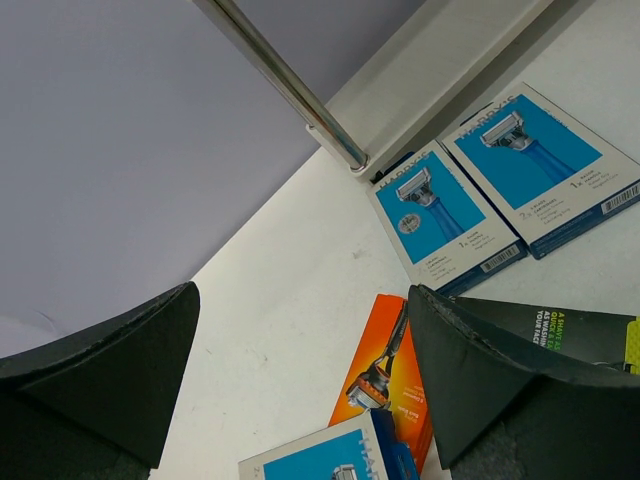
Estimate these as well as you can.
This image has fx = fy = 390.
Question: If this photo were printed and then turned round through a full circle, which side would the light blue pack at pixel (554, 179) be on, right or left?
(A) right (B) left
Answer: A

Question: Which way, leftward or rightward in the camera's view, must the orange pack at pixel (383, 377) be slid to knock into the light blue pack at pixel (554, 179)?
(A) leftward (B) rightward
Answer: B

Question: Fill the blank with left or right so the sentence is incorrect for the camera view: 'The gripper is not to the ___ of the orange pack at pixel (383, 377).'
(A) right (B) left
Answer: B

